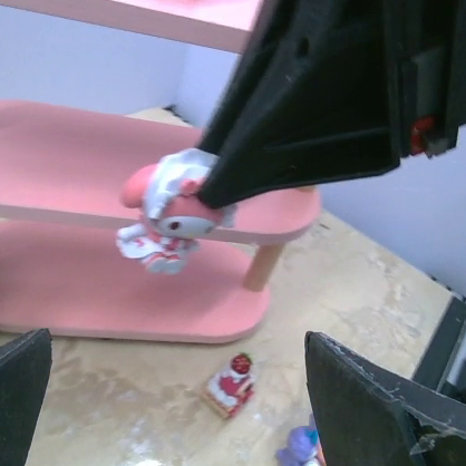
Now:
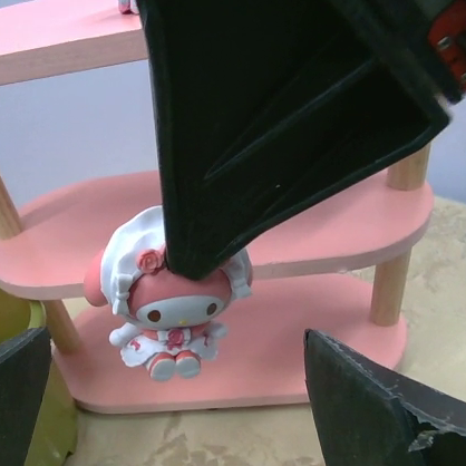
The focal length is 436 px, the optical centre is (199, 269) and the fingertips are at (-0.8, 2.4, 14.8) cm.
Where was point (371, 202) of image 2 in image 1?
[277, 196]
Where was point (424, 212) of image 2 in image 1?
[313, 212]
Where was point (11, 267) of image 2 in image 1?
out of view
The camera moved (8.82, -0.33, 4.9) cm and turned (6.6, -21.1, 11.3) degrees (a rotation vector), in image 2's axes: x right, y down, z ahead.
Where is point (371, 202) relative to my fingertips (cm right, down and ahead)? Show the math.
In image 1: (277, 196)
Lens distortion: small
With the camera's turn undone = (277, 196) rotated by (-6.6, 21.1, -11.3) degrees = (446, 208)
Parallax in x = 446 − 371 = 75 px
Pixels from centre = 446 − 199 = 247 px
Depth = (focal length × move right − pixels from centre × move ahead) / parallax = (436 × 8.82 − 247 × 4.9) / 75 = (3845.52 − 1210.3) / 75 = 2635.22 / 75 = 35.1 cm
Right of the camera = (x − centre x) × depth / focal length = (371 − 199) × 35.1 / 436 = 13.8 cm
Down from the camera = (y − centre y) × depth / focal length = (202 − 269) × 35.1 / 436 = -5.4 cm
Offset = (right, down, depth) − fingertips = (13.8, -5.4, 35.1) − (-0.8, 2.4, 14.8) = (14.6, -7.8, 20.3) cm
Between the fingers? no
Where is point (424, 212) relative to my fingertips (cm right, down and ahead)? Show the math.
In image 1: (313, 212)
Lens distortion: small
With the camera's turn undone = (313, 212) rotated by (-6.6, 21.1, -11.3) degrees = (497, 215)
Parallax in x = 497 − 424 = 73 px
Pixels from centre = 497 − 199 = 298 px
Depth = (focal length × move right − pixels from centre × move ahead) / parallax = (436 × 8.82 − 298 × 4.9) / 73 = (3845.52 − 1460.2) / 73 = 2385.32 / 73 = 32.7 cm
Right of the camera = (x − centre x) × depth / focal length = (424 − 199) × 32.7 / 436 = 16.9 cm
Down from the camera = (y − centre y) × depth / focal length = (212 − 269) × 32.7 / 436 = -4.3 cm
Offset = (right, down, depth) − fingertips = (16.9, -4.3, 32.7) − (-0.8, 2.4, 14.8) = (17.7, -6.7, 17.9) cm
Between the fingers? no
